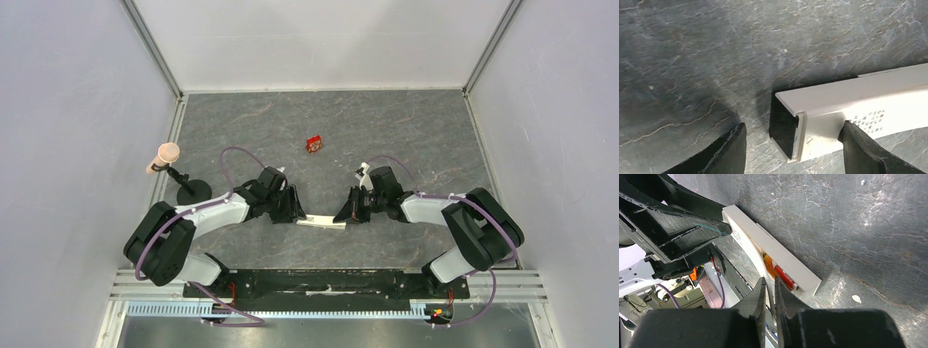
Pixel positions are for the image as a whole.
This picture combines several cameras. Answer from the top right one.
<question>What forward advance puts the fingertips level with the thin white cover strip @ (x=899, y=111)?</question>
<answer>Depth-wise, along the approach, the thin white cover strip @ (x=899, y=111) lies in front of the fingers by 1.5 centimetres.</answer>
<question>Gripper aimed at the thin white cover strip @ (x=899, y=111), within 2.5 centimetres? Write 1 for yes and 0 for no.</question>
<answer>0</answer>
